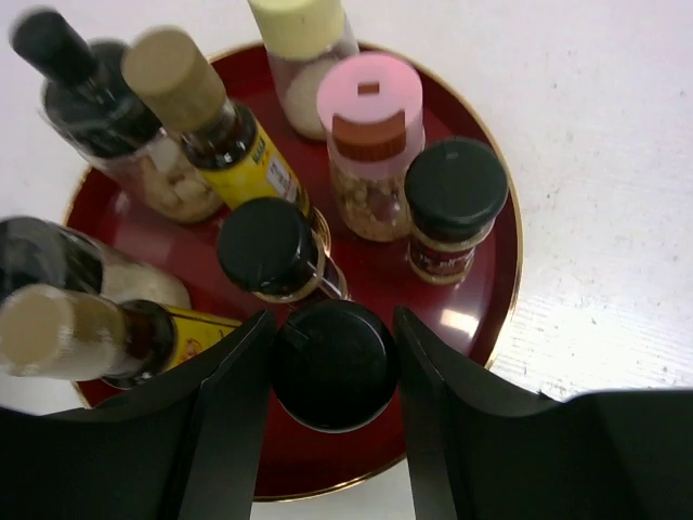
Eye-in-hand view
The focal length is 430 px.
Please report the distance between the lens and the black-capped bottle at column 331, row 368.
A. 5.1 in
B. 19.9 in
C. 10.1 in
A. 5.1 in
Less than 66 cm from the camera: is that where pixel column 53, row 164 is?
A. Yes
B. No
A. Yes
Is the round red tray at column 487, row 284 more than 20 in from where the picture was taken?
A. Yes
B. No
B. No
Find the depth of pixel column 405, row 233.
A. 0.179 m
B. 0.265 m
B. 0.265 m
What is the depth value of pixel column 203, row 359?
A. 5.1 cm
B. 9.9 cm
B. 9.9 cm
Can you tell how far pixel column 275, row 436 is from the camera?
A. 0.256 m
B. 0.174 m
A. 0.256 m
